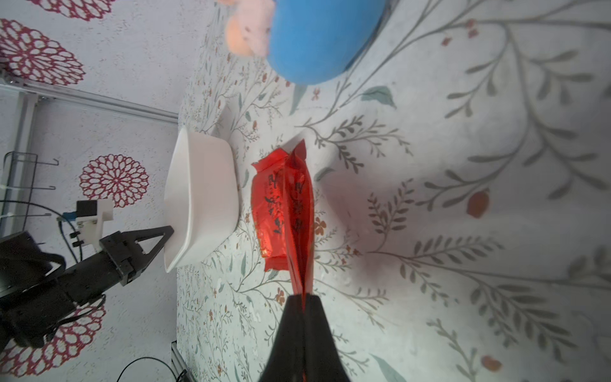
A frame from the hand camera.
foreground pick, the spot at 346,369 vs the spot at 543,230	the spot at 543,230
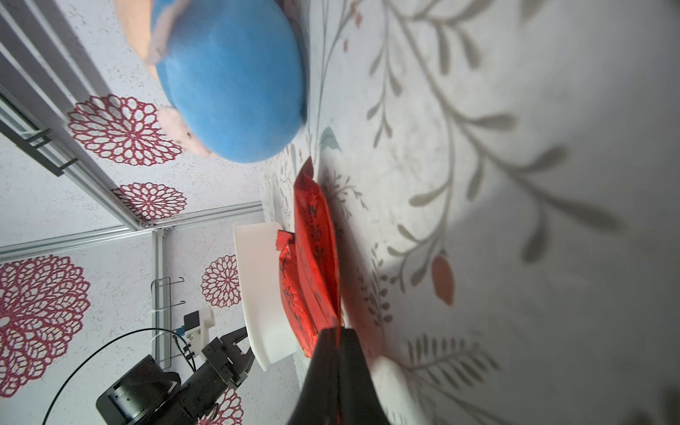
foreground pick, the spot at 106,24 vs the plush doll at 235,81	the plush doll at 235,81
